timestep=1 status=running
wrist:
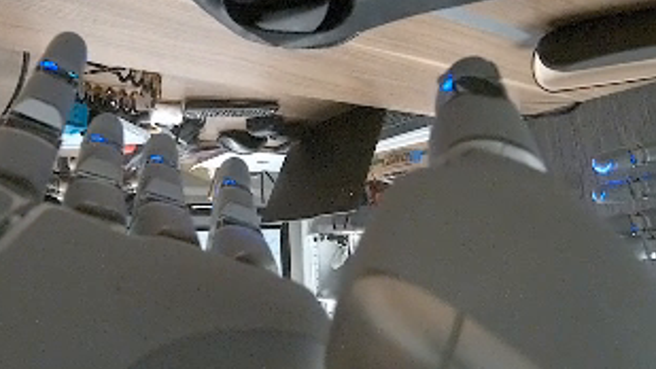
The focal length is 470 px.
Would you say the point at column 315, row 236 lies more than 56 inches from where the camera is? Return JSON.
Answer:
{"answer": true}
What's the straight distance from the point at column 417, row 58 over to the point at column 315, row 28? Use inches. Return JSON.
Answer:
{"answer_in": 15.4}
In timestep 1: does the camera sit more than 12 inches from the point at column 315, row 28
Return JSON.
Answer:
{"answer": false}
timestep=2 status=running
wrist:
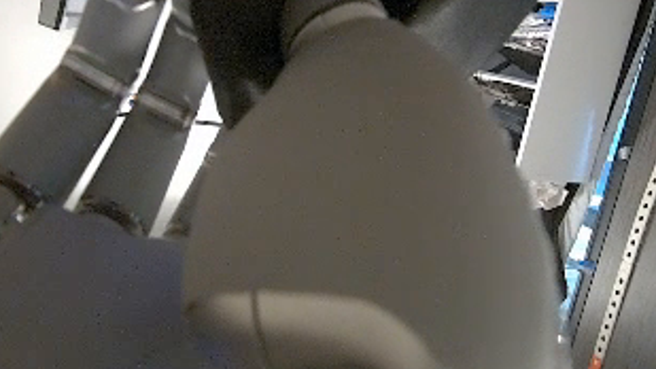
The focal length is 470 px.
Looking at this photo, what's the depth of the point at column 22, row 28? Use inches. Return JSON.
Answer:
{"answer_in": 73.9}
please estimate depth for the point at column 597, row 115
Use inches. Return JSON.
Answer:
{"answer_in": 81.1}
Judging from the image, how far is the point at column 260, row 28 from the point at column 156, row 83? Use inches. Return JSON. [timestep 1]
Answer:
{"answer_in": 19.4}
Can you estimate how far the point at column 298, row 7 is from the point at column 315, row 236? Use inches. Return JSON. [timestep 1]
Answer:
{"answer_in": 97.4}
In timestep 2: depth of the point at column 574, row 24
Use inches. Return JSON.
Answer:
{"answer_in": 71.8}
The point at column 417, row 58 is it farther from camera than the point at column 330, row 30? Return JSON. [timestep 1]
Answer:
{"answer": true}
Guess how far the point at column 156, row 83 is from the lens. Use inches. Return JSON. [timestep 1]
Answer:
{"answer_in": 25.9}
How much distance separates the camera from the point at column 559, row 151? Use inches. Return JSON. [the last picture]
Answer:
{"answer_in": 79.7}
